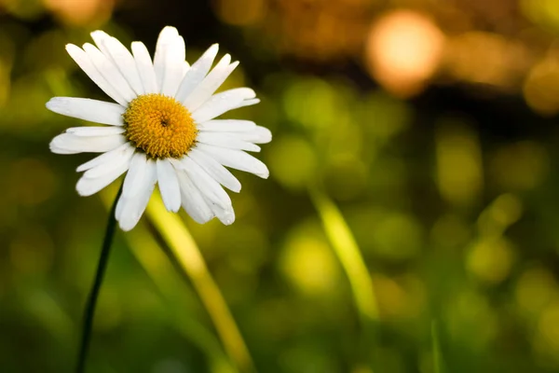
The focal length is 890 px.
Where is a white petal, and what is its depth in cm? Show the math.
Position in the image: (88, 110)
Edges: (47, 103), (121, 116)
Span in pixels = √((121 - 47)² + (116 - 103)²) = 75 px
Real span ≈ 1.6 cm
Distance from the camera = focal length × real span / span in pixels = 890 × 1.6 / 75 = 19.0 cm
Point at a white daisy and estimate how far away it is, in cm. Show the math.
Position in the image: (160, 128)
Edges: (67, 49), (266, 176)
Span in pixels = √((266 - 67)² + (176 - 49)²) = 236 px
Real span ≈ 5.2 cm
Distance from the camera = focal length × real span / span in pixels = 890 × 5.2 / 236 = 19.6 cm
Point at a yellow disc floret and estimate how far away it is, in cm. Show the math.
Position in the image: (159, 126)
Edges: (127, 108), (192, 145)
Span in pixels = √((192 - 127)² + (145 - 108)²) = 75 px
Real span ≈ 1.6 cm
Distance from the camera = focal length × real span / span in pixels = 890 × 1.6 / 75 = 19.0 cm
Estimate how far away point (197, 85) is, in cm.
20.8
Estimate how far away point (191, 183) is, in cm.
19.0
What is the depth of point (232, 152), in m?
0.20
